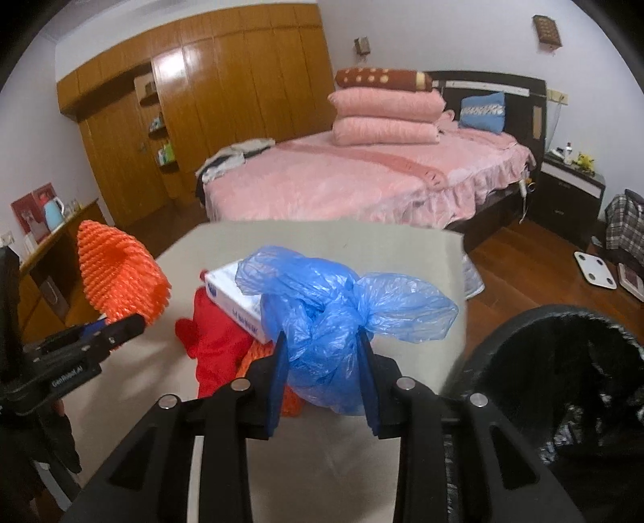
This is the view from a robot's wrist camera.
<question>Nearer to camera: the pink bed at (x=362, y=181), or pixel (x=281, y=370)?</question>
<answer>pixel (x=281, y=370)</answer>
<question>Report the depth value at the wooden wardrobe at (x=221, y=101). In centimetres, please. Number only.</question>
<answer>224.4</answer>
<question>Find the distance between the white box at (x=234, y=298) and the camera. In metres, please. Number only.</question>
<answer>0.225</answer>
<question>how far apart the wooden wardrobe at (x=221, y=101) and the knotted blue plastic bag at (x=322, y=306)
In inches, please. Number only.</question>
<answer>126.7</answer>
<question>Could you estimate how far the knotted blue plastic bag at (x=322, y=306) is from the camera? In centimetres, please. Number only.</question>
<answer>12.9</answer>
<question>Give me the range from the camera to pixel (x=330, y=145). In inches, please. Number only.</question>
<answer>53.8</answer>
